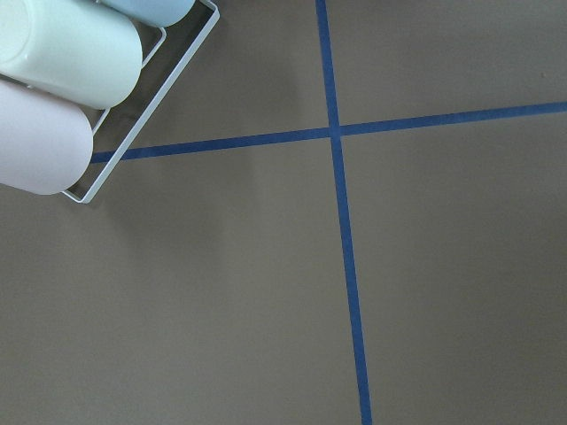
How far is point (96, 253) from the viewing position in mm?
398

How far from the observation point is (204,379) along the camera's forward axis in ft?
1.29

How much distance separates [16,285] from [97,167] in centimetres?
14.0

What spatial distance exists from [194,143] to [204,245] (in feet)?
0.33

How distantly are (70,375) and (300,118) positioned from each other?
1.092ft

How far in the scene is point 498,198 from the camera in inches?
15.46

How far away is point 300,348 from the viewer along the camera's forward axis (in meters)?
0.39

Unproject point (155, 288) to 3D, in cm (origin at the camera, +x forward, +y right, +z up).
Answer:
(39.6, -12.3, -7.0)

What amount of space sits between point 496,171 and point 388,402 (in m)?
0.24

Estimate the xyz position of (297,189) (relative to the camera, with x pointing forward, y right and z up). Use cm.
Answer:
(39.7, 1.3, 2.5)

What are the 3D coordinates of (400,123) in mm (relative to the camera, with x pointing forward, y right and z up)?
(397, 112, 88)

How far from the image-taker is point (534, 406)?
38.6 cm

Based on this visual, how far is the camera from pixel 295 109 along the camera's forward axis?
0.40 meters

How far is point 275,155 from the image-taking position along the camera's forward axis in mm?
398

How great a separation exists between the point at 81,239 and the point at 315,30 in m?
0.30

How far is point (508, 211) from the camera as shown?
0.39 m

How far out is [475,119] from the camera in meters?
0.40

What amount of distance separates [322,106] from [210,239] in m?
0.17
